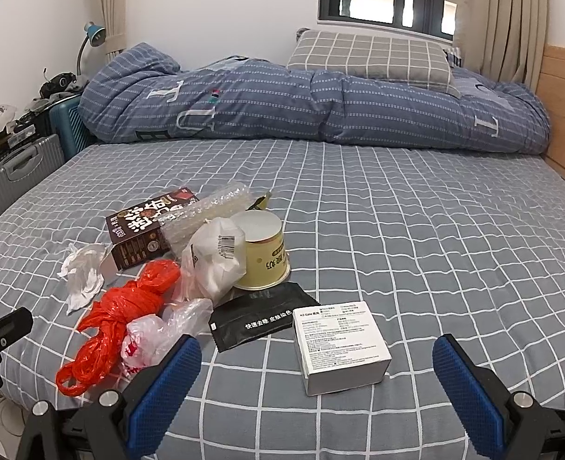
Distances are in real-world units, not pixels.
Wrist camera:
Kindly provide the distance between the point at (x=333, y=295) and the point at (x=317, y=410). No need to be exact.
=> 140 mm
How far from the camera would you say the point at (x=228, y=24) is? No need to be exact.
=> 1070 mm
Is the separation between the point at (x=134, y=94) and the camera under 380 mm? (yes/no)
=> no
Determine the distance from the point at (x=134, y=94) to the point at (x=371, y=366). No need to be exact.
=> 1180 mm
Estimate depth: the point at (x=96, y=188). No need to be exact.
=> 648 mm
